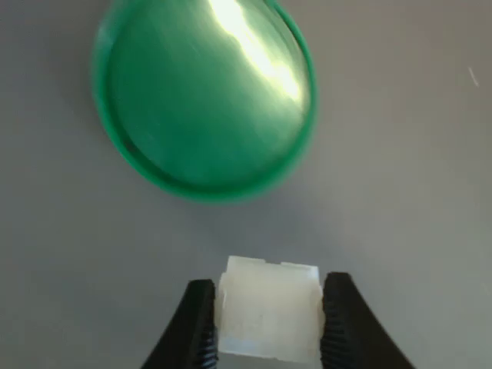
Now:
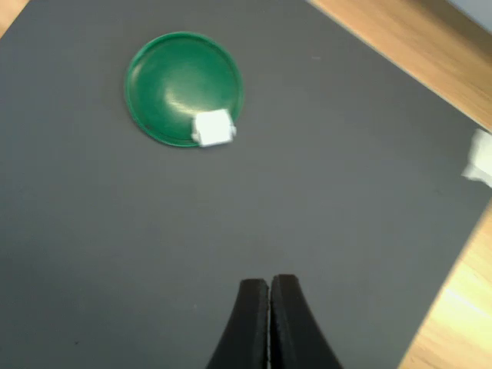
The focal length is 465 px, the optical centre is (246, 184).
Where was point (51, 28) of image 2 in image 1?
out of view
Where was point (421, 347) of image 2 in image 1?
out of view
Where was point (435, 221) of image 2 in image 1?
out of view
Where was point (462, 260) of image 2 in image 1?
out of view
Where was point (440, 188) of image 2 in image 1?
out of view
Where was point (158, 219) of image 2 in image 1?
[97, 261]
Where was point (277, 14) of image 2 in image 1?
out of view
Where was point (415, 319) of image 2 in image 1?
out of view
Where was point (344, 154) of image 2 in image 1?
[430, 213]
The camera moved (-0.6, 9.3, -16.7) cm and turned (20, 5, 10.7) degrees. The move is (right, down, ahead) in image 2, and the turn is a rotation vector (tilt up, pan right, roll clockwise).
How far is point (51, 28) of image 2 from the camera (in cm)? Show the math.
Match in image 1: out of view, so can't triangulate
Depth ≈ 33.8 cm
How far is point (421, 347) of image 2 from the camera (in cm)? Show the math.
Match in image 1: out of view, so can't triangulate
Depth ≈ 37.5 cm
